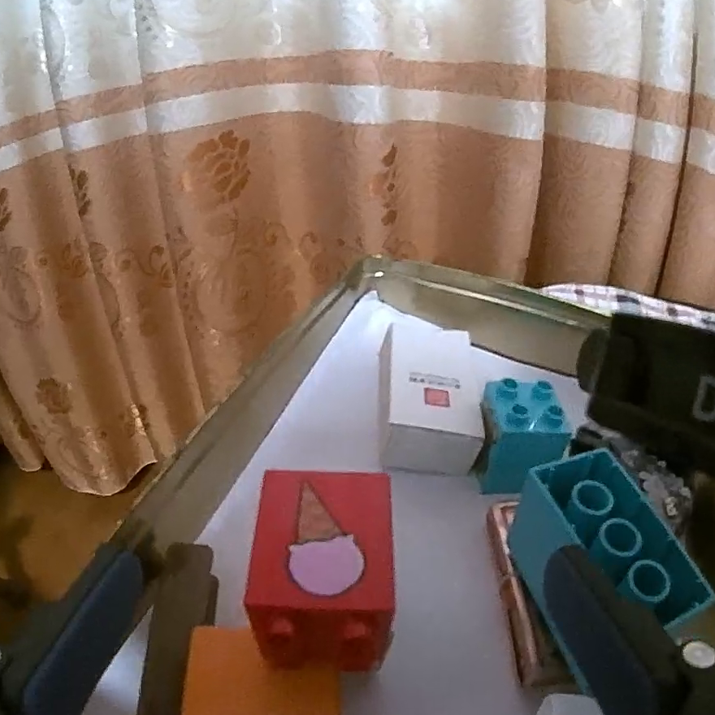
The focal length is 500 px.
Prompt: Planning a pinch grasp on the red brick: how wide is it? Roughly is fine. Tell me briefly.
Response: 3 centimetres wide.

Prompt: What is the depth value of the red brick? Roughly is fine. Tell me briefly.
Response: I'd say 10 centimetres.

